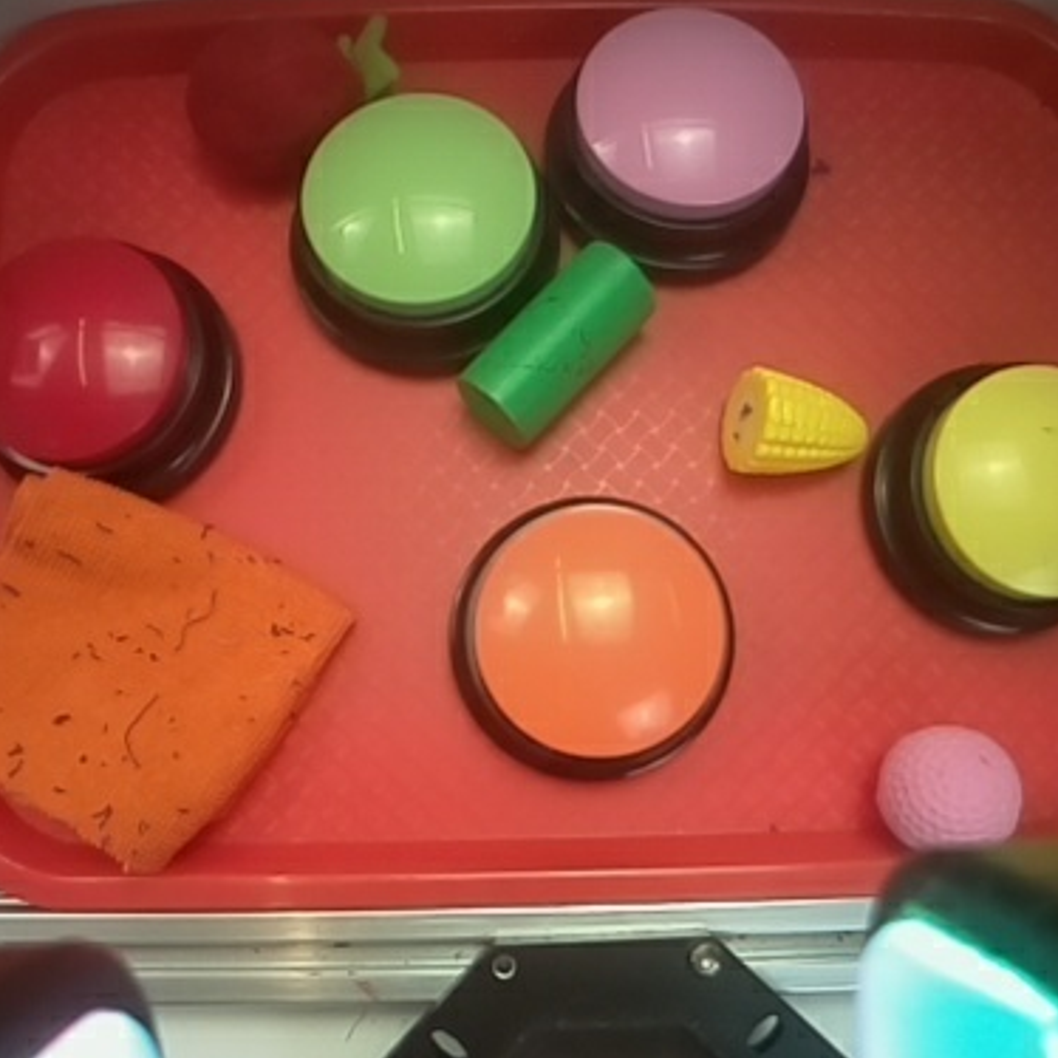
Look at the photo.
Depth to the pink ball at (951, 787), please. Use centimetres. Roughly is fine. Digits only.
26
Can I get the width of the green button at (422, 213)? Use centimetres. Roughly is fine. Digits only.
7
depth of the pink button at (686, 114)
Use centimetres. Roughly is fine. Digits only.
28
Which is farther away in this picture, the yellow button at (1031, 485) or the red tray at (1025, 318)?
red tray
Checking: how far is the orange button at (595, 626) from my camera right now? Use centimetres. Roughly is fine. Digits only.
27
